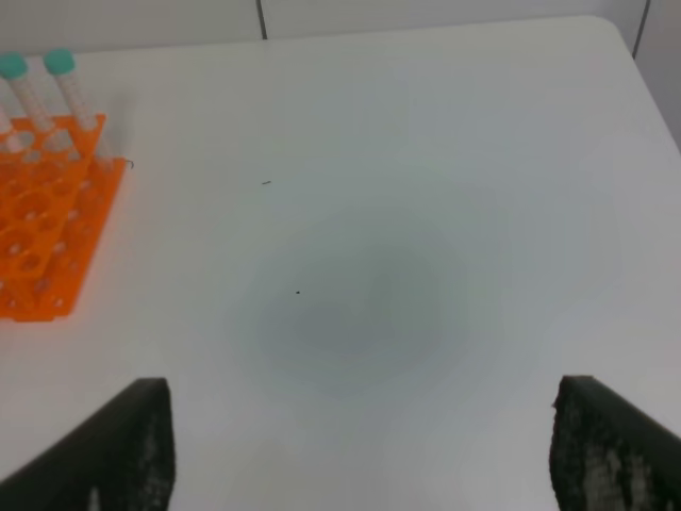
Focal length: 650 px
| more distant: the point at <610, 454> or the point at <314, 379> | the point at <314, 379> |
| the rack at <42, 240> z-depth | 0.446 m |
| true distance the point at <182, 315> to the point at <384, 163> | 0.217 m |
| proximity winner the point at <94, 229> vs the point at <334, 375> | the point at <334, 375> |
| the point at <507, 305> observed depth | 0.455 m |
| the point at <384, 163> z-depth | 0.561 m |
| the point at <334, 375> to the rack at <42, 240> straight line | 0.220 m |
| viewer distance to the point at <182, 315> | 0.466 m |
